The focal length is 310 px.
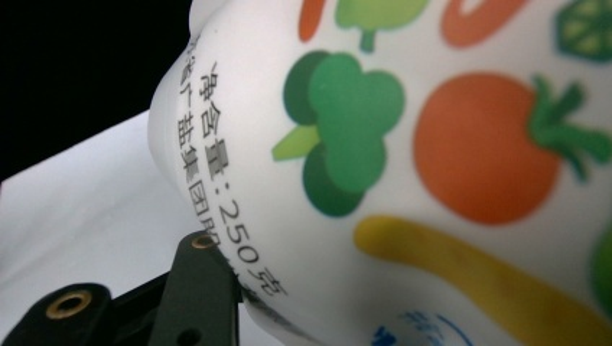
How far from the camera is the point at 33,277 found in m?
0.19

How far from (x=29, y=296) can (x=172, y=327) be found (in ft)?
0.60

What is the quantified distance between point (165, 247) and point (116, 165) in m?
0.13

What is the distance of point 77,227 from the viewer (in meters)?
0.22

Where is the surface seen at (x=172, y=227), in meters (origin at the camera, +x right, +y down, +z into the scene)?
(-0.083, 0.034, 0.195)

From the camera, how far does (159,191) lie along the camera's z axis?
0.23m

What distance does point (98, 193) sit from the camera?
24.2 centimetres

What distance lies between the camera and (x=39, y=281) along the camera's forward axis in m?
0.19

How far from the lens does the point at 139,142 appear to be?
29.1cm

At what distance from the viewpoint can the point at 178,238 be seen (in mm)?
186

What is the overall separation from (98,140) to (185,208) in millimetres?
178

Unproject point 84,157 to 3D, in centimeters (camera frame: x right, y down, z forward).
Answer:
(-20.8, -1.4, 29.3)

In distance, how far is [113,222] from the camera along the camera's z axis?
0.21 meters

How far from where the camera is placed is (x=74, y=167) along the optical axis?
0.28 metres

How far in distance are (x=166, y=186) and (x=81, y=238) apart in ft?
0.20

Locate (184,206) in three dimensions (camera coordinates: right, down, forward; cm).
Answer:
(-8.0, 2.3, 20.6)

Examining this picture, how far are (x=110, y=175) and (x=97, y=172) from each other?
1.9 centimetres
